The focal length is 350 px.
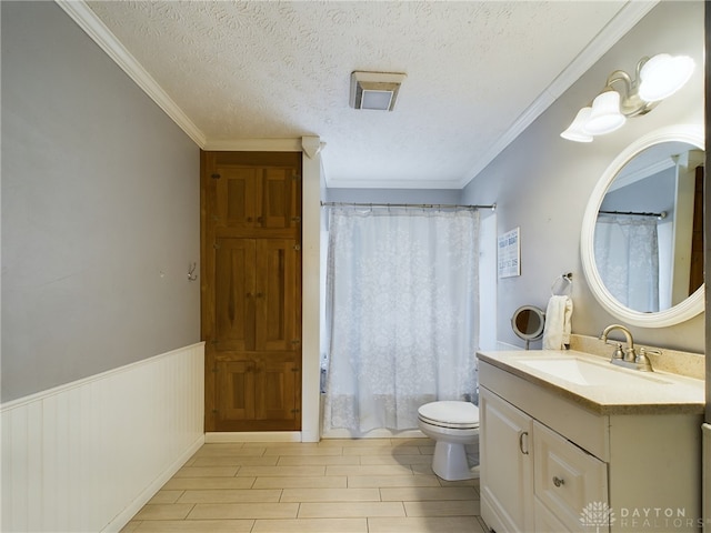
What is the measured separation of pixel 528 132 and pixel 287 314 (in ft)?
7.07

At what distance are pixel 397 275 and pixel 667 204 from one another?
174cm

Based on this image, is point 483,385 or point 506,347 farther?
point 506,347

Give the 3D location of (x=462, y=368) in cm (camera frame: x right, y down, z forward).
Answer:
(86, 82, 282)

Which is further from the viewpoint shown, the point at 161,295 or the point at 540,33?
the point at 161,295

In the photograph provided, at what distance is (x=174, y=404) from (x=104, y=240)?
120 cm

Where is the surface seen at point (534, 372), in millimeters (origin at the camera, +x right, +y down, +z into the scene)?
(657, 388, 1289)

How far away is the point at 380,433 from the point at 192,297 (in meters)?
1.80

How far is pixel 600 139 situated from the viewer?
65.4 inches

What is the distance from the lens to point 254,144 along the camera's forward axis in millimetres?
2799

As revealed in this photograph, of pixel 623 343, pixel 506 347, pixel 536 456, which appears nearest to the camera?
pixel 536 456

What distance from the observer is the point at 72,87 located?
144 centimetres

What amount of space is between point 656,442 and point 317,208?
2.36 m

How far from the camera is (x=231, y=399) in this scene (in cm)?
275

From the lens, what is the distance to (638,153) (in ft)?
4.76

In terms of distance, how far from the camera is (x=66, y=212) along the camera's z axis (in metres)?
1.40

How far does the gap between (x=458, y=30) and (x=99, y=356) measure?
7.15ft

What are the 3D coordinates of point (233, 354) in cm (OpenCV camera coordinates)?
(-95, 69, 275)

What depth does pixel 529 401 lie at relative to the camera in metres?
1.31

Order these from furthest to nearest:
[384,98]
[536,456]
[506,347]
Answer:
[506,347], [384,98], [536,456]

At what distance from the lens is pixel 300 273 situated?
2.80 metres

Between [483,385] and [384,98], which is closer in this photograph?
[483,385]

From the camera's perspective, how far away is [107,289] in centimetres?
163
